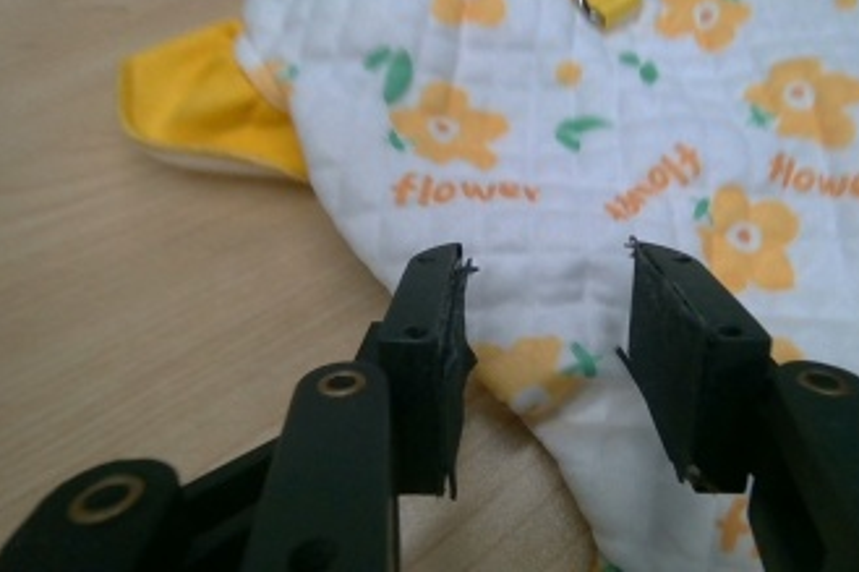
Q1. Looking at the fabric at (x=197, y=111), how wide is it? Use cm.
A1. 3.8 centimeters.

